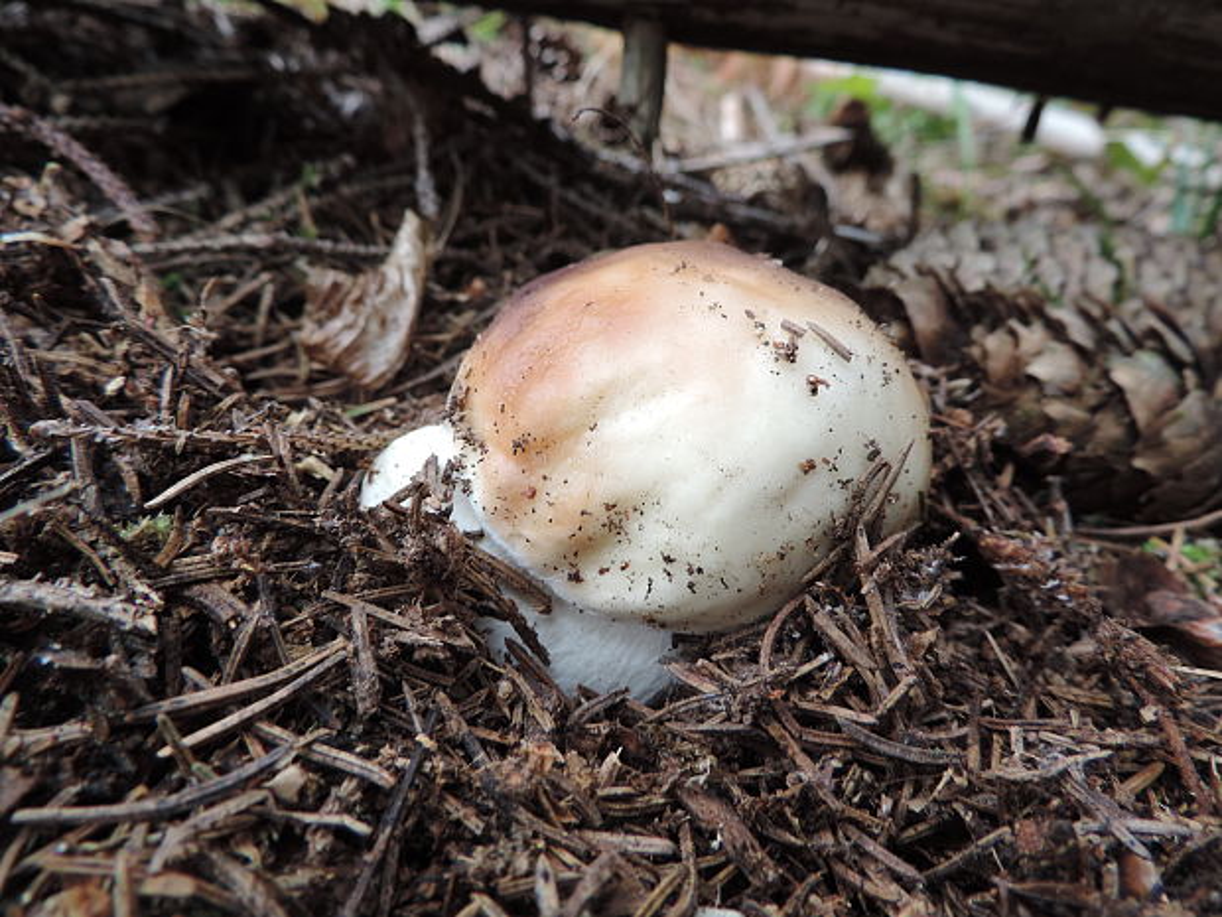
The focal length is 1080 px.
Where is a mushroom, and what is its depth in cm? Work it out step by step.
Location: (669, 446)
Endpoints: (365, 505), (909, 371)
Span in pixels = √((909 - 365)² + (505 - 371)²) = 560 px
Real span ≈ 6.3 cm
Distance = focal length × real span / span in pixels = 1080 × 6.3 / 560 = 12.2 cm
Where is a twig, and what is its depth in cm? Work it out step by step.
Location: (152, 803)
Endpoints: (14, 823), (306, 740)
Span in pixels = √((306 - 14)² + (823 - 740)²) = 304 px
Real span ≈ 2.8 cm
Distance = focal length × real span / span in pixels = 1080 × 2.8 / 304 = 9.9 cm
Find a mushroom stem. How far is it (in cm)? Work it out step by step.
Location: (554, 630)
Endpoints: (385, 452), (649, 697)
Span in pixels = √((649 - 385)² + (697 - 452)²) = 360 px
Real span ≈ 4.3 cm
Distance = focal length × real span / span in pixels = 1080 × 4.3 / 360 = 12.9 cm
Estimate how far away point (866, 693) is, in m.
0.122
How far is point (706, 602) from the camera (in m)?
0.119
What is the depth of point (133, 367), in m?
0.138
